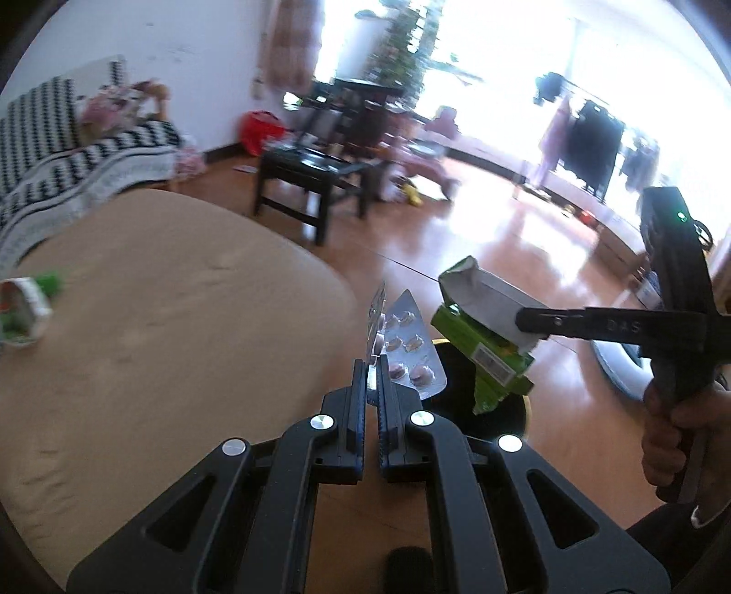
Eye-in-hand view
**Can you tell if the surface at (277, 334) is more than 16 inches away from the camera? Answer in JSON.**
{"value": false}

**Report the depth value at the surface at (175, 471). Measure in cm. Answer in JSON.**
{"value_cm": 11.5}

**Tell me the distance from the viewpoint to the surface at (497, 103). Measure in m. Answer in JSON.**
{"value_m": 2.165}

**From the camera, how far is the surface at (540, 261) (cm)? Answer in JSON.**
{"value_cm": 136.3}

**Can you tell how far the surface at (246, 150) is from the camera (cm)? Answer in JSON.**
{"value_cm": 185.9}

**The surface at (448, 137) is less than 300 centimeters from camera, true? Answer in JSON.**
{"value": true}

